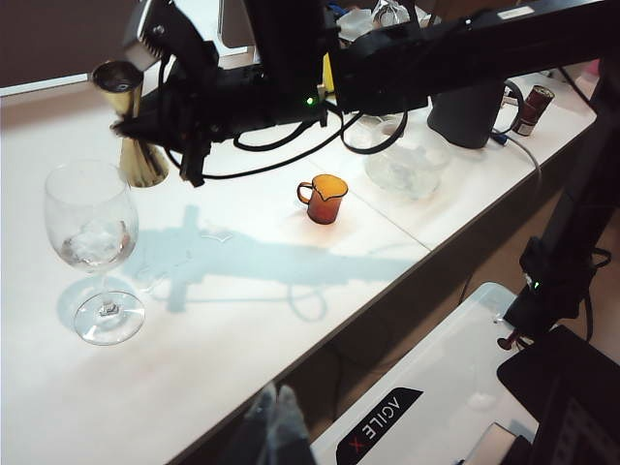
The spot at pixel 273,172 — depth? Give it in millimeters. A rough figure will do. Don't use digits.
seven hundred eighty-one millimetres

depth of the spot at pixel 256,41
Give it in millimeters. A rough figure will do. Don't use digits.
three hundred fifty-three millimetres

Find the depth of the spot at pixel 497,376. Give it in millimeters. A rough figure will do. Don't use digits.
five hundred seventy-seven millimetres

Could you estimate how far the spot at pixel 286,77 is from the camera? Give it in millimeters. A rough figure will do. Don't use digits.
three hundred sixty-seven millimetres

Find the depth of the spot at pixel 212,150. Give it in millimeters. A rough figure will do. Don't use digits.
seven hundred ninety-one millimetres

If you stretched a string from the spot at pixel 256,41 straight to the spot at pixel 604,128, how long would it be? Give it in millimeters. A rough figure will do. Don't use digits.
three hundred forty-five millimetres

